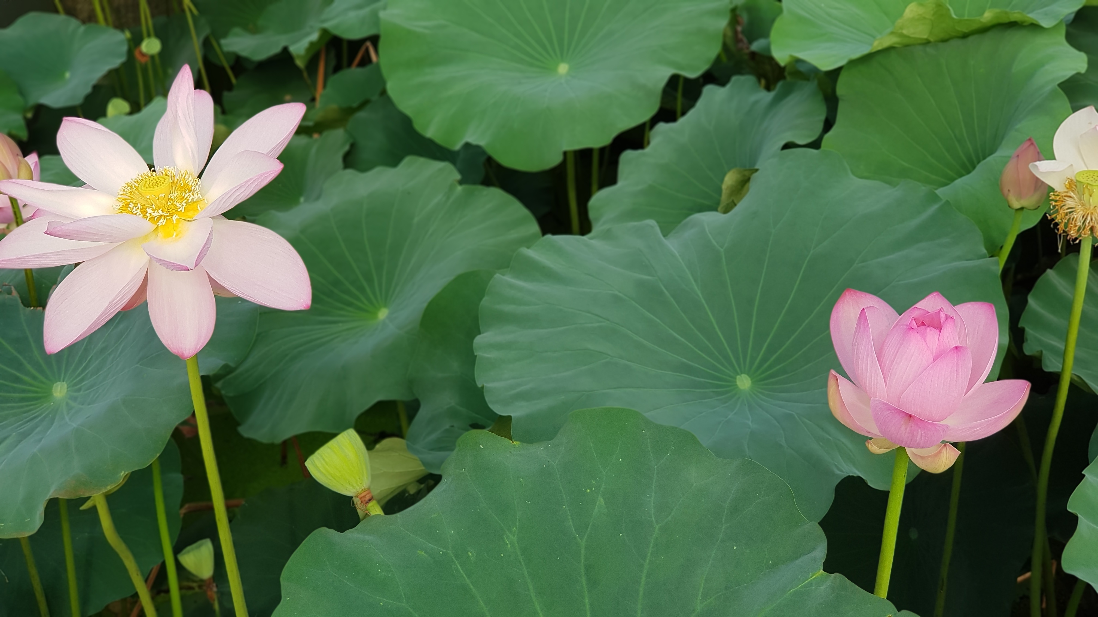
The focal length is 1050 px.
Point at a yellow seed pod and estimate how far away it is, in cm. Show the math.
Location: (341, 465)
Opposite edges: (329, 441), (358, 493)
Span in the image = √((358 - 329)² + (493 - 441)²) = 60 px
True span ≈ 4.5 cm
Distance from the camera = focal length × true span / span in the image = 1050 × 4.5 / 60 = 78.8 cm
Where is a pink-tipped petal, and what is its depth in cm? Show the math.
Location: (92, 295)
Opposite edges: (44, 341), (140, 249)
Span in the image = √((140 - 44)² + (341 - 249)²) = 133 px
True span ≈ 9.8 cm
Distance from the camera = focal length × true span / span in the image = 1050 × 9.8 / 133 = 77.4 cm
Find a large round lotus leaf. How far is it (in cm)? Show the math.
Location: (582, 536)
Opposite edges: (292, 558), (819, 531)
Span in the image = √((819 - 292)² + (558 - 531)²) = 528 px
True span ≈ 40.5 cm
Distance from the camera = focal length × true span / span in the image = 1050 × 40.5 / 528 = 80.5 cm
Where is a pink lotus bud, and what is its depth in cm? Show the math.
Location: (920, 377)
Opposite edges: (832, 337), (1015, 416)
Span in the image = √((1015 - 832)² + (416 - 337)²) = 199 px
True span ≈ 13.4 cm
Distance from the camera = focal length × true span / span in the image = 1050 × 13.4 / 199 = 70.7 cm
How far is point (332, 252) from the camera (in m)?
1.424
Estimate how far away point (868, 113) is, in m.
1.288
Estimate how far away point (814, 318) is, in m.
1.036
